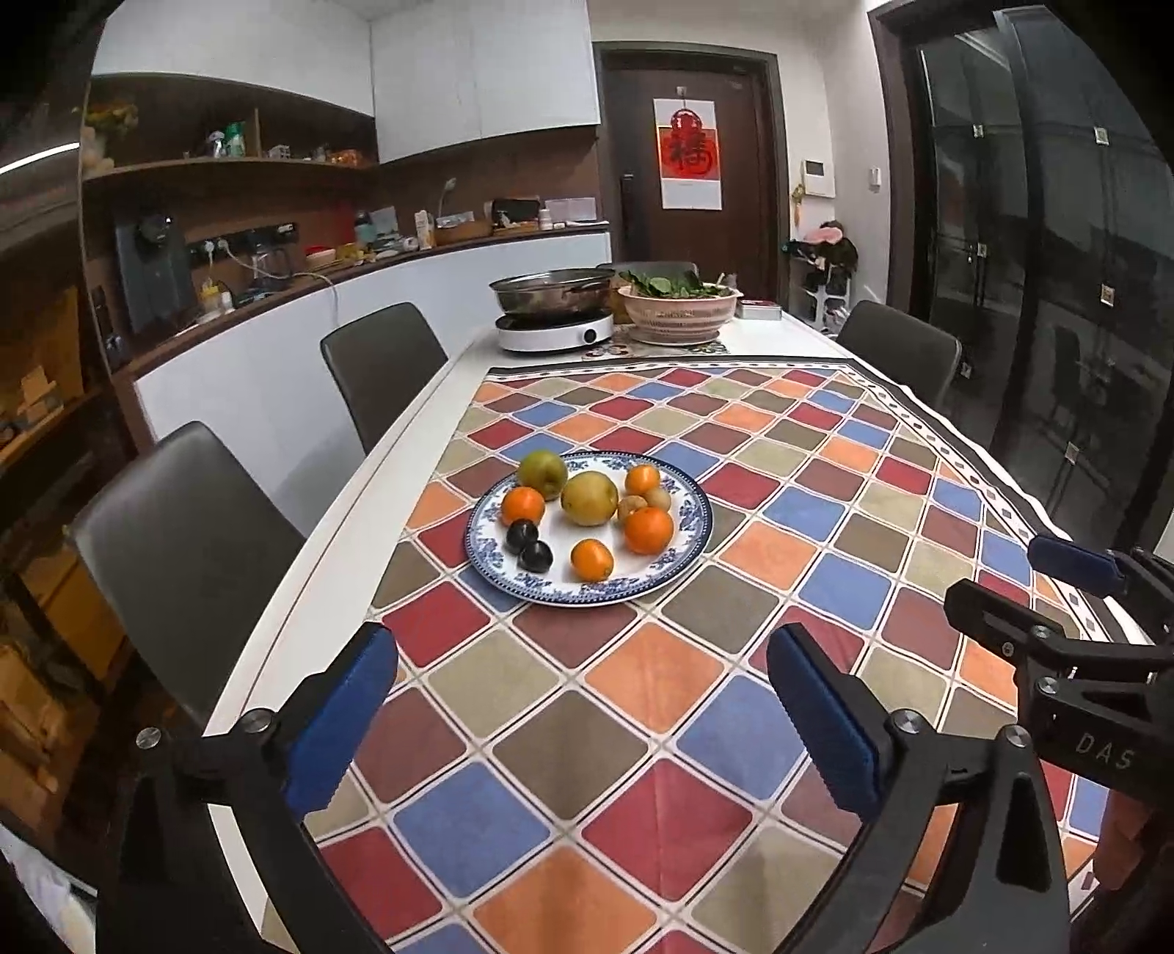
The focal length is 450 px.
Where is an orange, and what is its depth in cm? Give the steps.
Position in the image: (650, 528)
Endpoints: (624, 531), (674, 531)
Span in the image = 674 - 624 = 50 px
Physical span ≈ 4.0 cm
Distance = focal length × physical span / span in the image = 450 × 4.0 / 50 = 36.0 cm
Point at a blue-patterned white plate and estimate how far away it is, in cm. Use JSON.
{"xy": [637, 574], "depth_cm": 33.3}
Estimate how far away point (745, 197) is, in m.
1.926
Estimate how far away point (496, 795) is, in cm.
20.9
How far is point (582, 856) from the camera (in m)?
0.177
